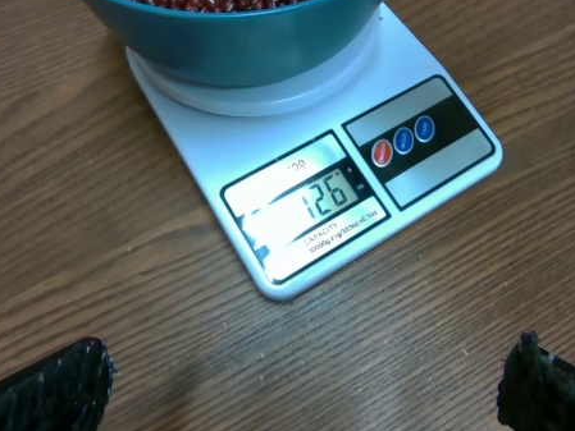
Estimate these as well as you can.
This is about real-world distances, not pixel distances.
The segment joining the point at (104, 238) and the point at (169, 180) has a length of 4 centimetres.
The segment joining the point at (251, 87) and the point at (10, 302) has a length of 16 centimetres.
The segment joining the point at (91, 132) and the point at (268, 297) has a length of 14 centimetres.
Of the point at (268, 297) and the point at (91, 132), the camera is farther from the point at (91, 132).
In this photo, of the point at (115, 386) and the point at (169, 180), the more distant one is the point at (169, 180).
